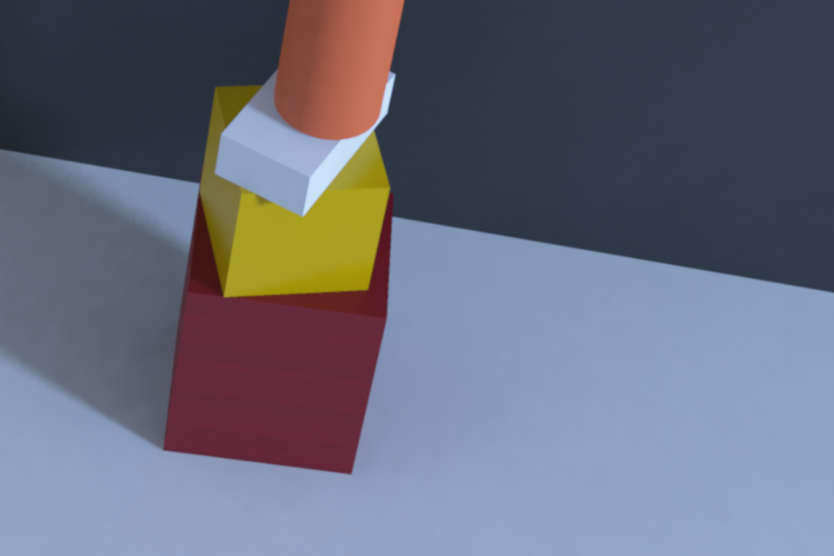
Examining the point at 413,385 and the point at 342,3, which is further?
the point at 413,385

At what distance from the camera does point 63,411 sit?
1.128m

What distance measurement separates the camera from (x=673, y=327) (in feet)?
3.956

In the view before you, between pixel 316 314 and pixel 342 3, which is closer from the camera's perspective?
pixel 342 3

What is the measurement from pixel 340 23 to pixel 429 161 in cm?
21.9

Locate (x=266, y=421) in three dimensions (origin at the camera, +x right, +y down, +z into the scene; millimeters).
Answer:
(-54, 51, 1110)

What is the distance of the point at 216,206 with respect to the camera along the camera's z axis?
1067 mm

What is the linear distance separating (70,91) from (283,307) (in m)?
0.170

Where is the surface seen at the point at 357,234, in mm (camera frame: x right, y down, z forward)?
(-20, -15, 1053)

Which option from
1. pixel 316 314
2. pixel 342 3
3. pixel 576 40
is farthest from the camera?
pixel 576 40

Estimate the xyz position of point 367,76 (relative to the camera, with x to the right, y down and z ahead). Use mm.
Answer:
(-16, -65, 1005)

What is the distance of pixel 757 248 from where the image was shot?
1218 mm

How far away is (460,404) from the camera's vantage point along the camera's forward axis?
116.1cm

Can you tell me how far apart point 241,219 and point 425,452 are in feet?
0.487

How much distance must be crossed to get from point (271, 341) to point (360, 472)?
7.7 cm

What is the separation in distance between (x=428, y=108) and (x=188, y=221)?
105 mm

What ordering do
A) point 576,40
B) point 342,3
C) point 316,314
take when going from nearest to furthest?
point 342,3, point 316,314, point 576,40

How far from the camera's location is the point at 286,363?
3.566ft

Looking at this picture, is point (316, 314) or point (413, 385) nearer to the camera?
point (316, 314)

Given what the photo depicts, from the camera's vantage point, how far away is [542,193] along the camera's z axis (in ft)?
3.957

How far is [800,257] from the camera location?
1.220m

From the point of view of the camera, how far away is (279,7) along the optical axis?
1.148 meters

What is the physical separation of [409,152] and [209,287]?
0.157m
